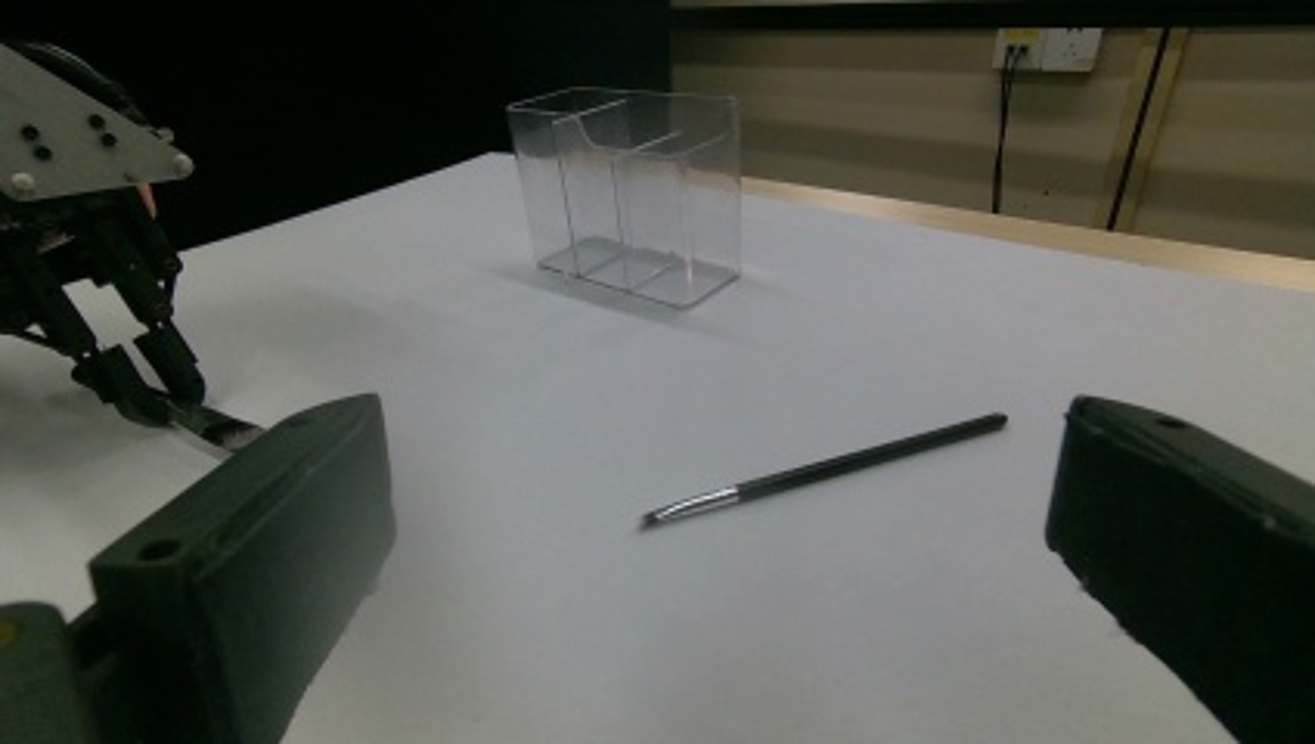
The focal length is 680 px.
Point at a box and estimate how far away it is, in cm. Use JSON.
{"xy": [628, 153], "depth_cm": 34.1}
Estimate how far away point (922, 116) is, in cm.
143.1
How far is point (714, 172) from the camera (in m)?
0.351
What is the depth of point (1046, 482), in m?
0.238
